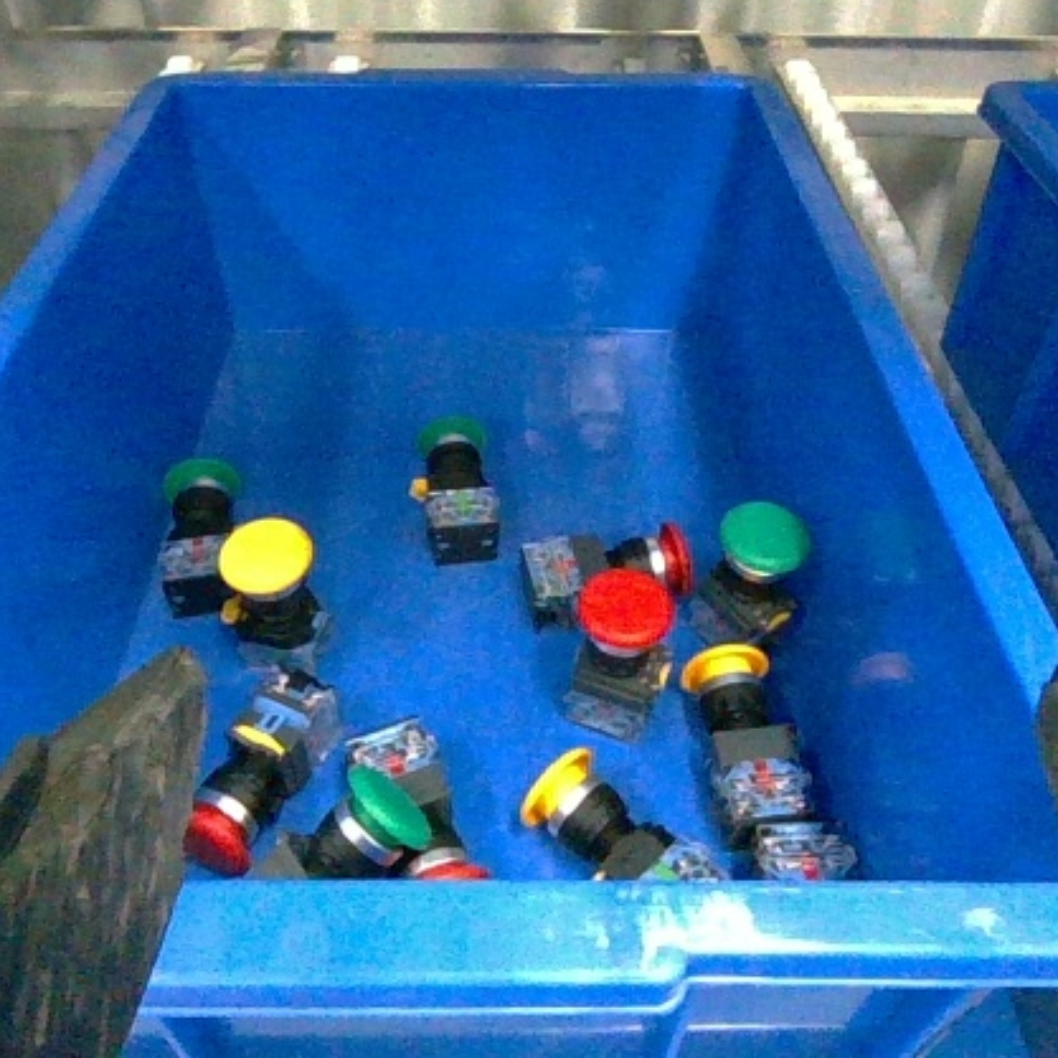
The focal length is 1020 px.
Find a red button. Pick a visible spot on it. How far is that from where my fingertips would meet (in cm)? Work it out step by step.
Where the fingertips would meet: at (605, 680), depth ≈ 10.2 cm
Red button: at (625, 610), depth ≈ 41.5 cm
Forward = object depth - fingertip depth = 41.5 - 10.2 = 31.3 cm
Right of the fingertips ≈ 3.5 cm
Down from the fingertips ≈ 3.7 cm
Total distance = sqrt(forward^2 + right^2 + down^2) = sqrt(31.3^2 + 3.5^2 + 3.7^2) = 31.7 cm
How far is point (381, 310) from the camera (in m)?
0.681
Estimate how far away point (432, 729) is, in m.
0.444
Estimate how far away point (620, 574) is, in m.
0.430
